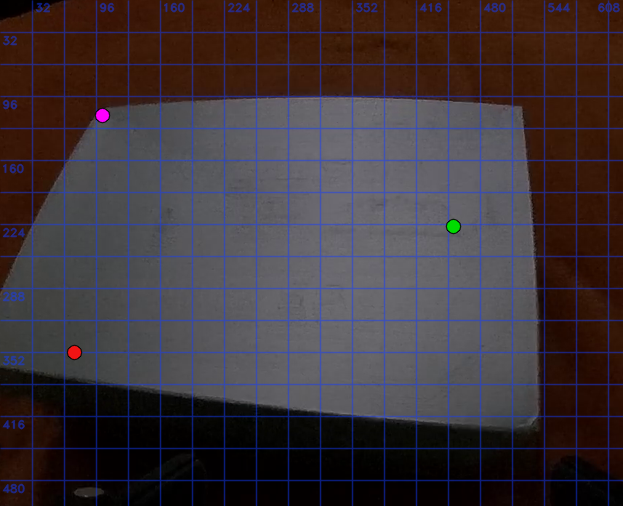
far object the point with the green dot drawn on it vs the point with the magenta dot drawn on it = point with the magenta dot drawn on it
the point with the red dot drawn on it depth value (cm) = 34.2
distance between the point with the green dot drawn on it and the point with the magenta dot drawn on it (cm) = 34.4
